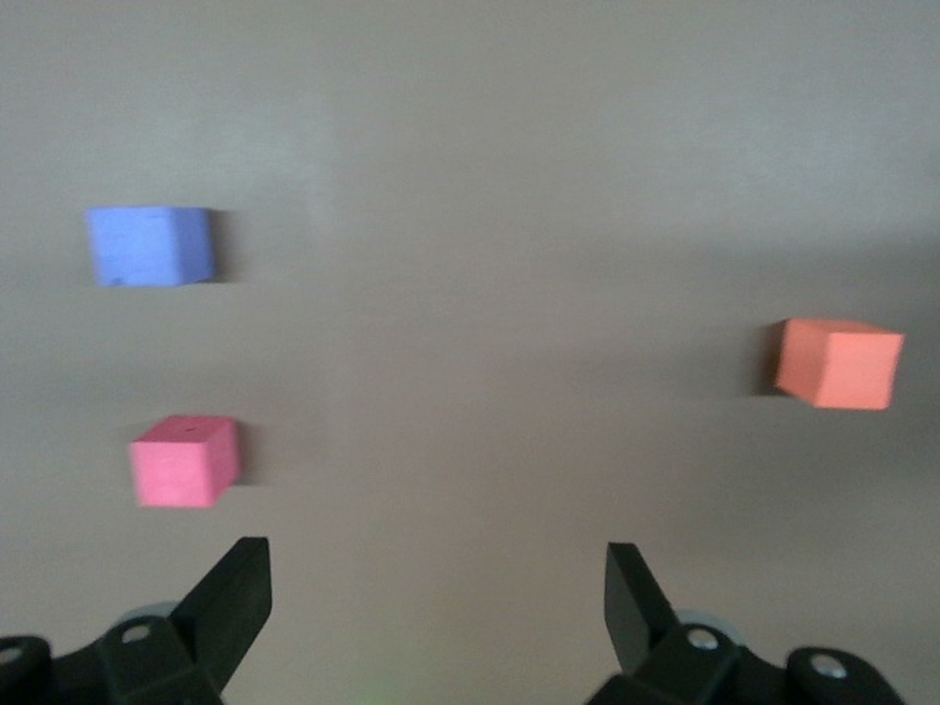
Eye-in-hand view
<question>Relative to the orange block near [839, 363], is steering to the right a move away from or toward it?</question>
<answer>toward</answer>
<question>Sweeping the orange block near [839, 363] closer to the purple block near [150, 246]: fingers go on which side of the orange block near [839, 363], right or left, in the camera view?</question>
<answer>right</answer>
